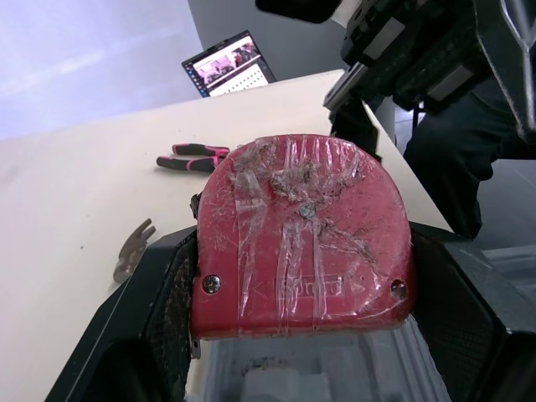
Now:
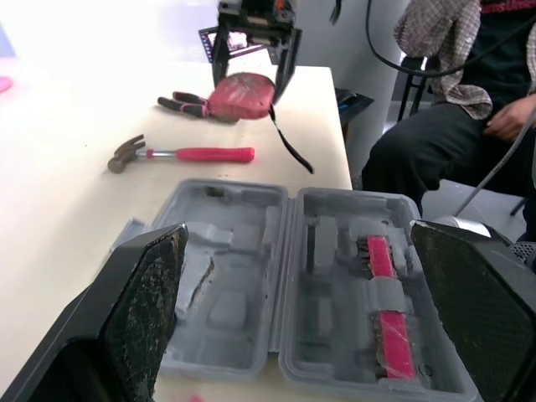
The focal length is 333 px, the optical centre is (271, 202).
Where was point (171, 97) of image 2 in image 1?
[171, 153]
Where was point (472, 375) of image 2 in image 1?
on the gripper
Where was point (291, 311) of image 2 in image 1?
out of view
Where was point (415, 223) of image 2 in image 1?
on the gripper
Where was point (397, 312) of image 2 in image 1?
out of view
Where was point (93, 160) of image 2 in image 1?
[92, 269]
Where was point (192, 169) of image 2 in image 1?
hidden
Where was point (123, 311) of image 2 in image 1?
on the gripper
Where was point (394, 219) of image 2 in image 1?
out of view
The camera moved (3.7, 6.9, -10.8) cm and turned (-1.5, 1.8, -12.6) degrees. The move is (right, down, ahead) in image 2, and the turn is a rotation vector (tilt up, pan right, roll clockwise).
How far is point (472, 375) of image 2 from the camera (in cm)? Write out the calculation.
Match in image 1: it moves with the camera, so can't triangulate
Estimated depth ≈ 7.4 cm
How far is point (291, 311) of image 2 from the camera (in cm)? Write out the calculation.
Match in image 1: out of view, so can't triangulate
Estimated depth ≈ 23.0 cm
